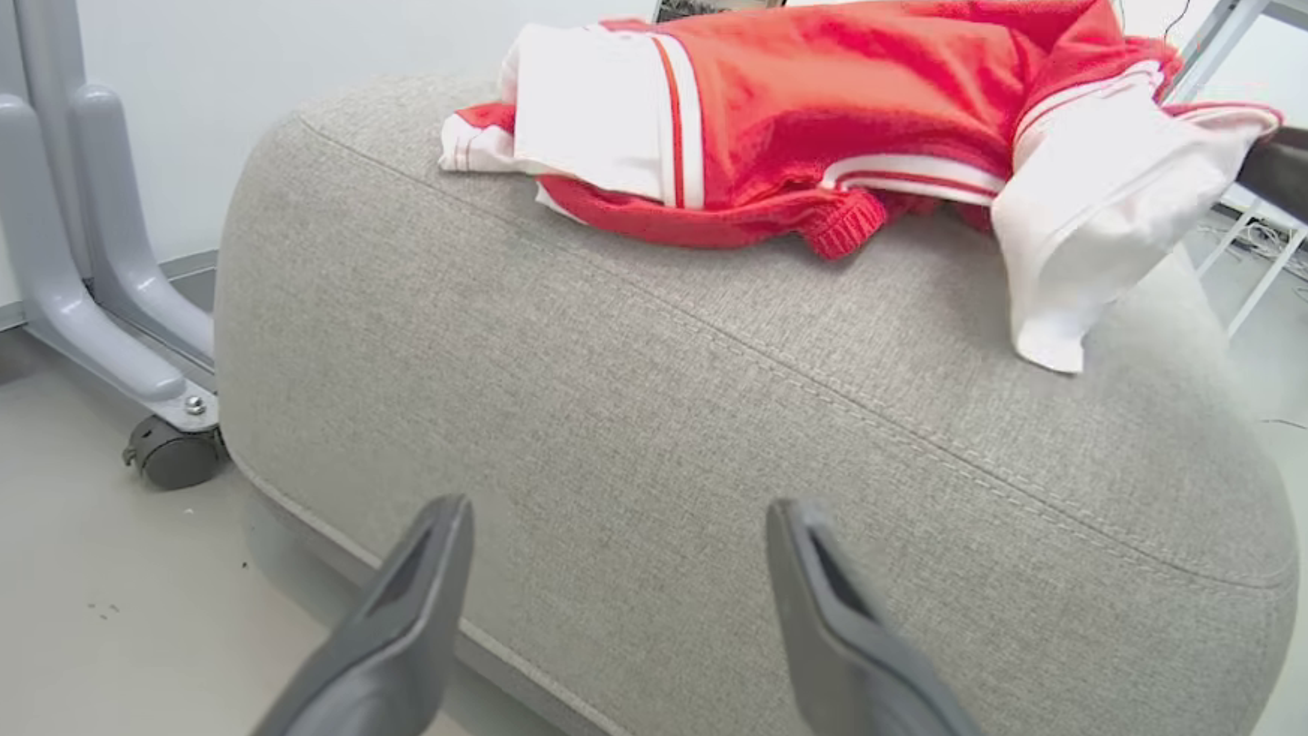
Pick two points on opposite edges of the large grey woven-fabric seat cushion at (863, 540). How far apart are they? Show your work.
Physical size ≈ 52.1 cm
Edges: (217, 381), (1288, 646)
Size in pixels = √((1288 - 217)² + (646 - 381)²) = 1103 px
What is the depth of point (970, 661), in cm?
27.3
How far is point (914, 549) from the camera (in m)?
0.272
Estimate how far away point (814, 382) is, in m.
0.284
